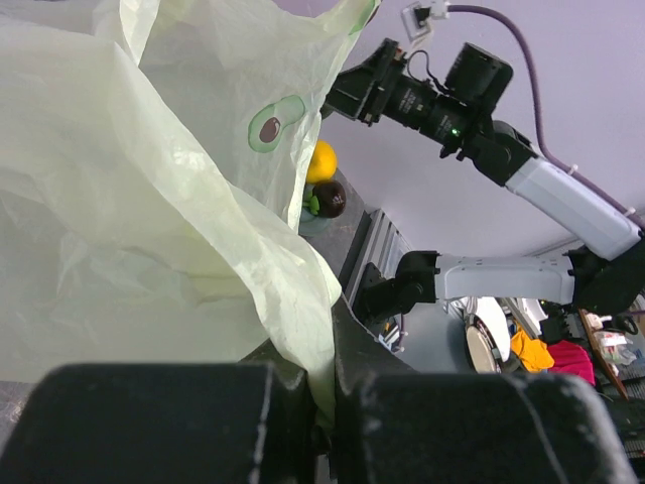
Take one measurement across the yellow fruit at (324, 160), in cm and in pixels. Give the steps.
Physical size ≈ 6.8 cm
Opposite edges: (317, 182), (330, 145)
Apparent size = √((330 − 317)² + (182 − 145)²) = 39 px
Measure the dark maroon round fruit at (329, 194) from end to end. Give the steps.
Physical size ≈ 6.4 cm
Opposite edges: (326, 180), (335, 217)
Apparent size = √((335 − 326)² + (217 − 180)²) = 38 px
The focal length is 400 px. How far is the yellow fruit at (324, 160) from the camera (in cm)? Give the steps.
Depth = focal length × physical size ÷ apparent size = 400 × 6.8 ÷ 39 = 69.7 cm
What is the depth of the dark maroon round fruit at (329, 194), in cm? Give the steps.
Depth = focal length × physical size ÷ apparent size = 400 × 6.4 ÷ 38 = 67.4 cm
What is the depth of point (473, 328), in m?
1.015
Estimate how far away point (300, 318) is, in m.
0.092
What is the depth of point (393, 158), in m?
0.866
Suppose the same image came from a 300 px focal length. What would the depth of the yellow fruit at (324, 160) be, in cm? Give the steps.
Depth = focal length × physical size ÷ apparent size = 300 × 6.8 ÷ 39 = 52.3 cm
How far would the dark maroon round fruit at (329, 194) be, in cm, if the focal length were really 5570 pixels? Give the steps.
Depth = focal length × physical size ÷ apparent size = 5570 × 6.4 ÷ 38 = 938.1 cm
